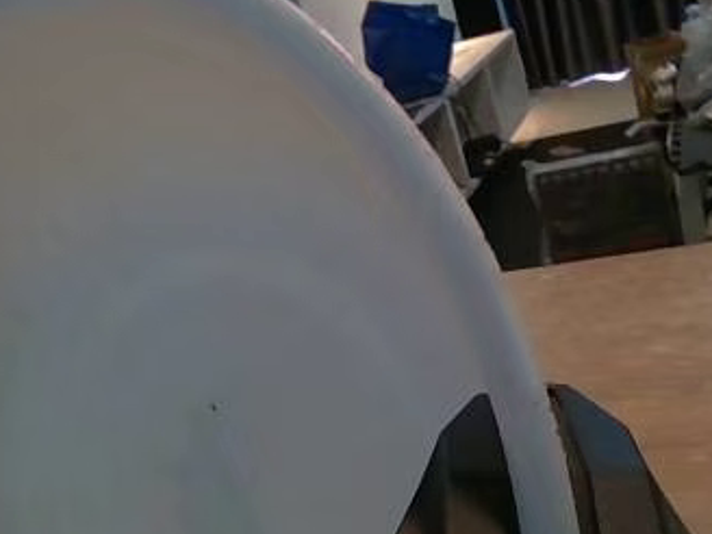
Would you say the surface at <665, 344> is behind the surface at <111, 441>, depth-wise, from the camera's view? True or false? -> true
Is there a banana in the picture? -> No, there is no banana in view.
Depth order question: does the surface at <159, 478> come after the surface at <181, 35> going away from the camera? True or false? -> true
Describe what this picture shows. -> A gripper with dark fingers is at the edge of a large, round white plate, with a wooden surface beside it and a cluttered room with a blue object, pale shelving and a dark curtain in the background.
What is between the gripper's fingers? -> The rim of a white plate.
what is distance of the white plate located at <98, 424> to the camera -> about 14.9 cm
